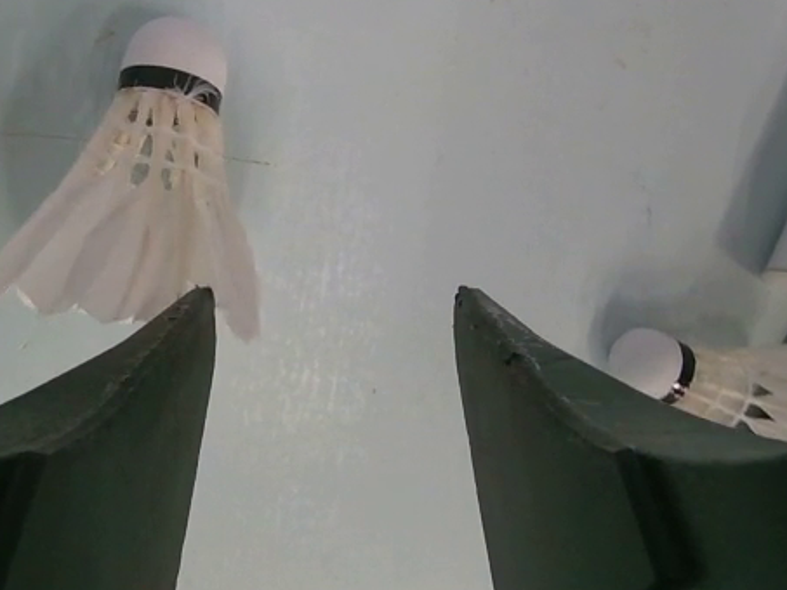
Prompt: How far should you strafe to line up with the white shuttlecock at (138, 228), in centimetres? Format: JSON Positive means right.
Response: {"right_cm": -5}

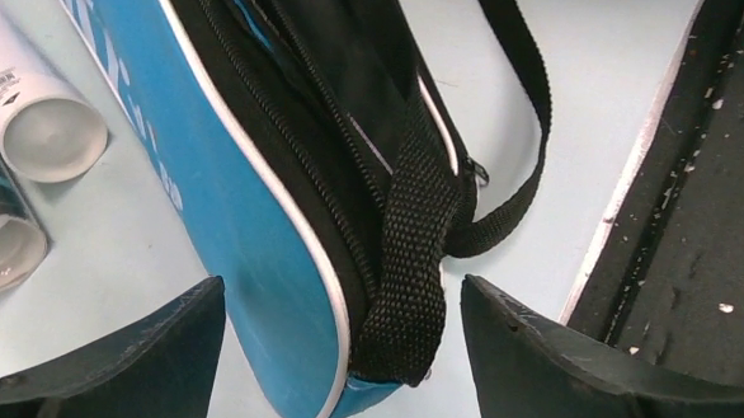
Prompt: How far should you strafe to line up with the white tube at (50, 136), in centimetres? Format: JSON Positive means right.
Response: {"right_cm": -20}

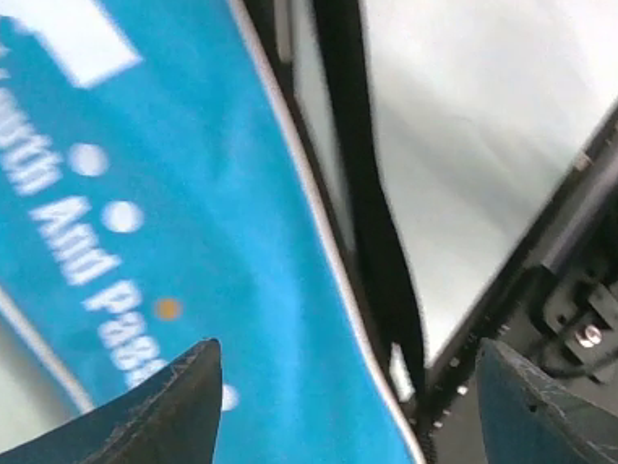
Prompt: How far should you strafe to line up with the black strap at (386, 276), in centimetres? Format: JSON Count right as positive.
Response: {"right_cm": 2}

